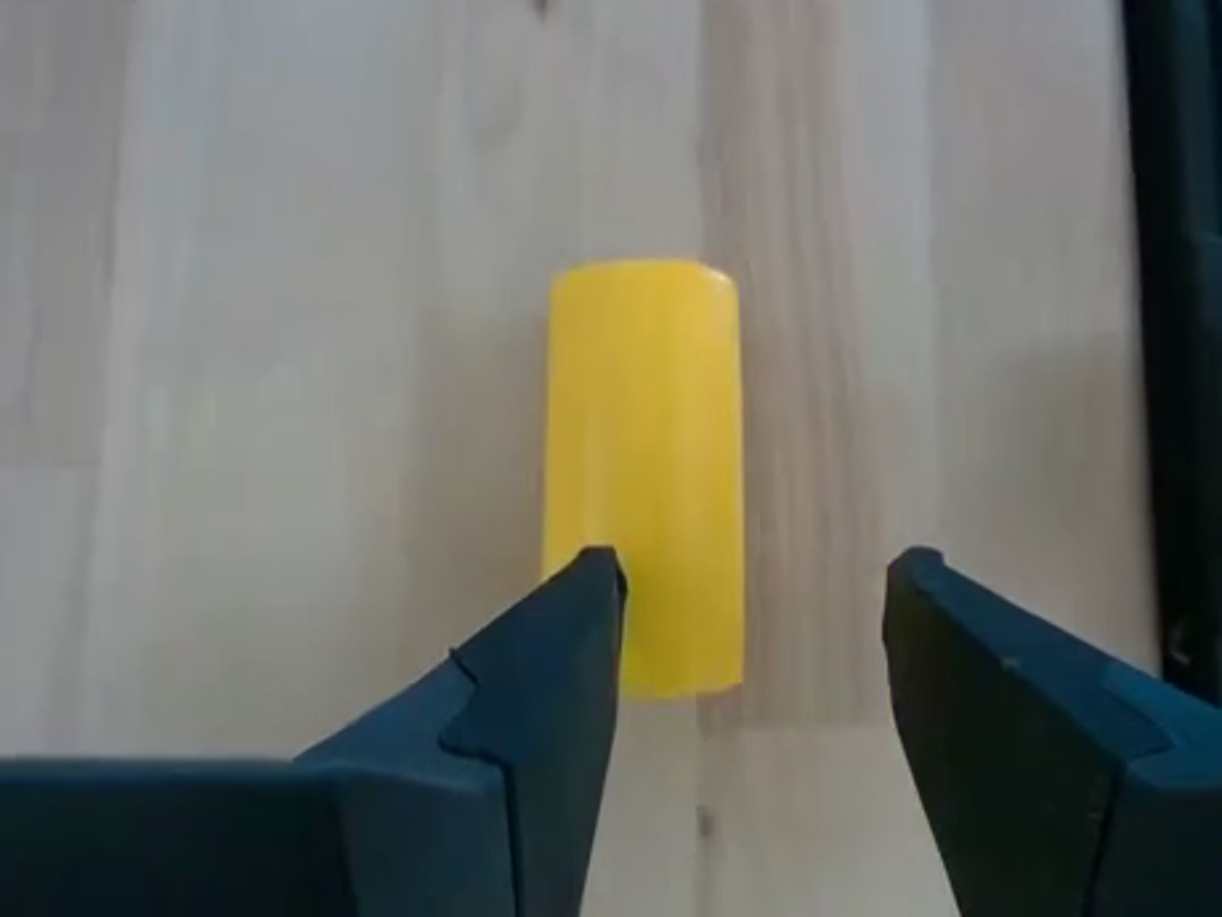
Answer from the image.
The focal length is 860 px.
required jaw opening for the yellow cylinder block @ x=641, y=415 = 3.0 centimeters
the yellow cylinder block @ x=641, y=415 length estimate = 6.3 centimeters
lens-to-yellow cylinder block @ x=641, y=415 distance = 12.4 centimeters
